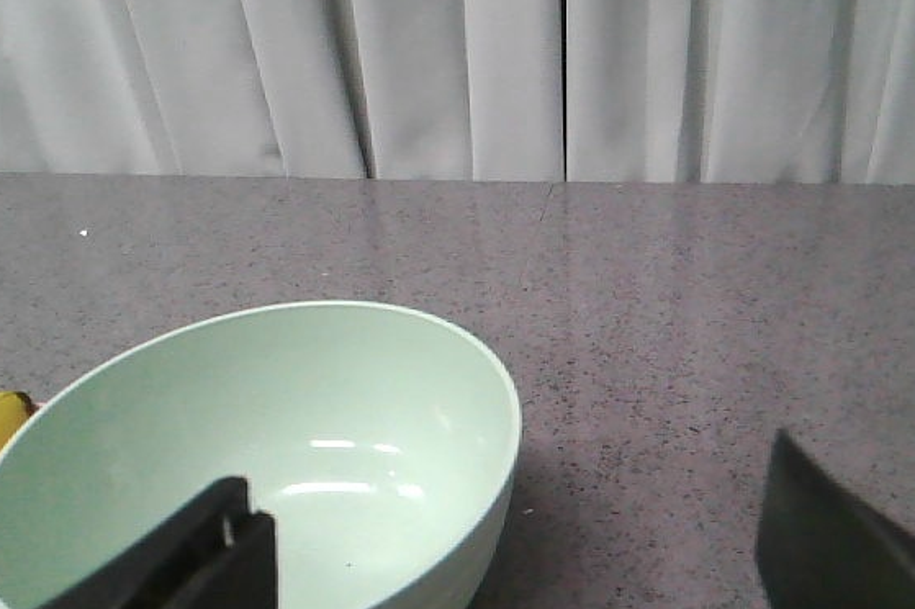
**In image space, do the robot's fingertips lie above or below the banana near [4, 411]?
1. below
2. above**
1. below

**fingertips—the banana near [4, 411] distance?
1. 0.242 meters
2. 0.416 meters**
2. 0.416 meters

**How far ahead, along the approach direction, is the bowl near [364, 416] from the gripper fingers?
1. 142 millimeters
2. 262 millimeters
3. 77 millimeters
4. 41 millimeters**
2. 262 millimeters

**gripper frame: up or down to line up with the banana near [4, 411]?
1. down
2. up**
1. down

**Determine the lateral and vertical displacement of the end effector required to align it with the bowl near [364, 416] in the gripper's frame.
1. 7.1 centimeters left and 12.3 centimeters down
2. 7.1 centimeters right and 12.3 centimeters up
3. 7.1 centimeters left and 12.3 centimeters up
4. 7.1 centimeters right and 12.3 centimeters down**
1. 7.1 centimeters left and 12.3 centimeters down

